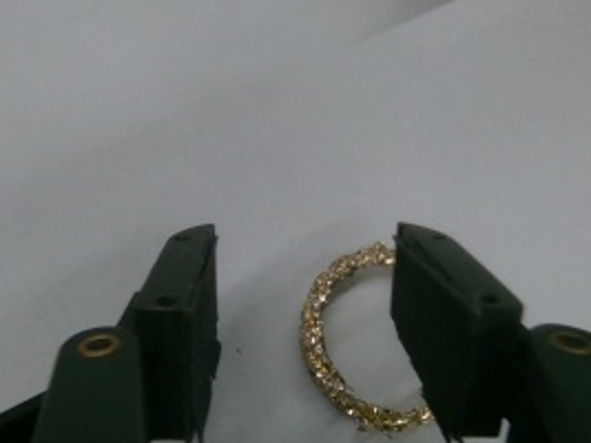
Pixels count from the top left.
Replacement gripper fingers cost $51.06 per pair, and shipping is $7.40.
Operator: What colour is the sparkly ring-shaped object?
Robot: The ring-shaped object is gold.
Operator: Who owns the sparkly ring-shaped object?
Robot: The photo can't show who owns the ring-shaped object.
Operator: please estimate depth for the surface at [532, 27]
Robot: 19 cm
Operator: Between the surface at [348, 202] and the surface at [390, 78], which is nearer the lens?
Robot: the surface at [348, 202]
Operator: Tell me which of the surface at [131, 202] and the surface at [195, 335] is more distant from the lens.
Robot: the surface at [131, 202]
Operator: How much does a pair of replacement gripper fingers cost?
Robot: A pair of replacement gripper fingers costs $51.06.
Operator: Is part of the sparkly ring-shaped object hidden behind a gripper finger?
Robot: Yes, its right side is.
Operator: Tell me the distance from the viewpoint to the white table seen at [9, 136].
Robot: 14 cm
